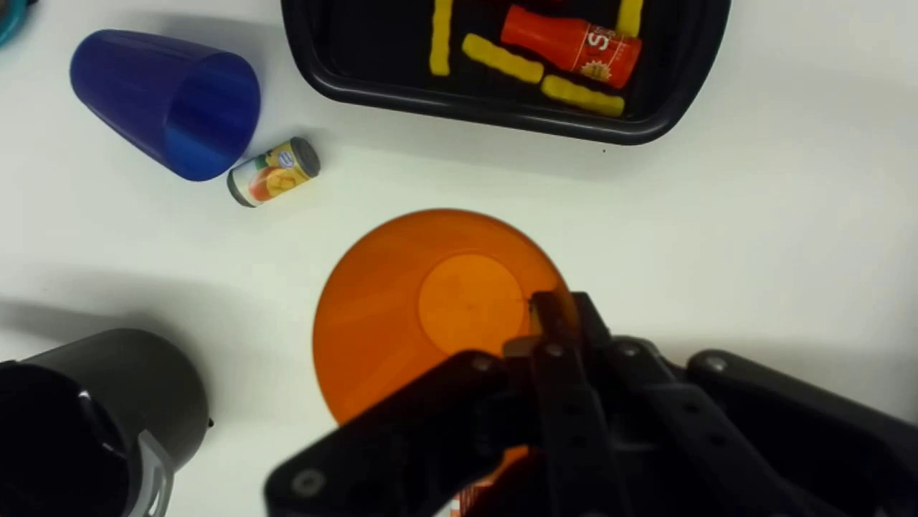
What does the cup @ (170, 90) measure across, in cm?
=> ~6.5 centimetres
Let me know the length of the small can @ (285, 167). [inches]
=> ~2.2 inches
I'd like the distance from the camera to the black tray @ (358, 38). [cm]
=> ~33.0 centimetres
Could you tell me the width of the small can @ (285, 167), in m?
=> ~0.025 metres
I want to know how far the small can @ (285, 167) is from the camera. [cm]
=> ~32.4 centimetres
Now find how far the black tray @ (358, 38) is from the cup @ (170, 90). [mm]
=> ~116 millimetres
